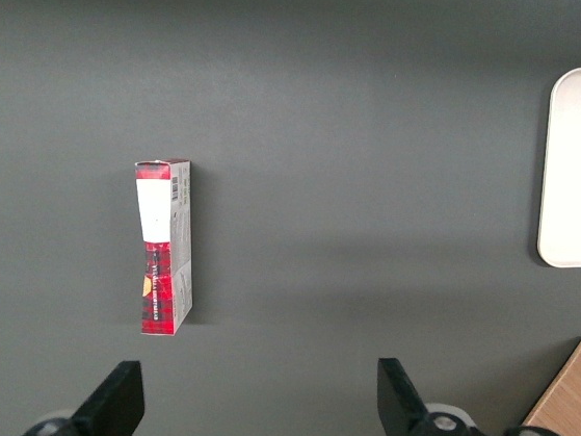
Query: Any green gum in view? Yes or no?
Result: No.
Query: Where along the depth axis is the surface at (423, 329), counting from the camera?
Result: 0.567 meters.
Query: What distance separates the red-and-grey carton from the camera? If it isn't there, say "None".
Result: 0.448 meters.
